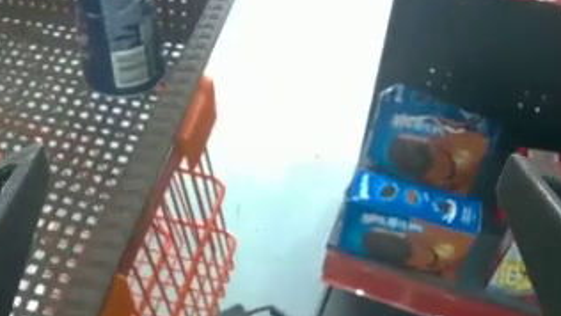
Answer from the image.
Compared with the spot at (183, 91), the spot at (284, 276) is farther from the lens by 97.1 centimeters.
Along the camera's viewing axis, the spot at (503, 135) is 77.7 centimeters out.
The spot at (119, 212) is at a depth of 27.0 centimeters.
The spot at (43, 50) has a depth from the camera of 46.7 centimeters.
The camera sees the spot at (444, 130) at a depth of 71.2 centimeters.
The spot at (84, 313) appears at a camera distance of 23.2 centimeters.
A straight line from the spot at (119, 212) to the spot at (444, 130) would be 52.0 centimeters long.
